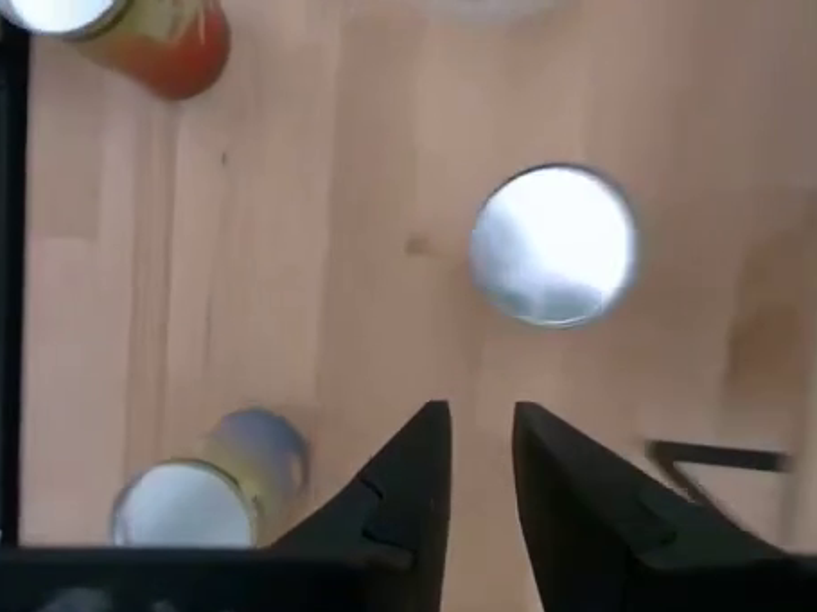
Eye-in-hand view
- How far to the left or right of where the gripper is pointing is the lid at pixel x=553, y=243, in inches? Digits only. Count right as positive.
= +1.6
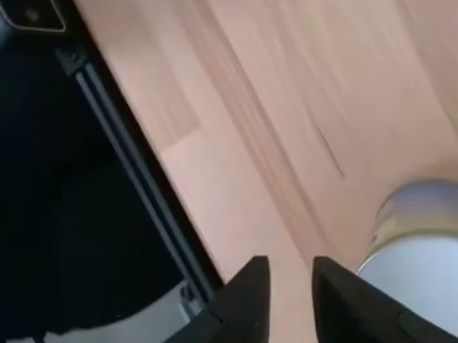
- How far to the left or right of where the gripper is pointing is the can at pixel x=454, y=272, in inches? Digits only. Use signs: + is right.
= +2.3
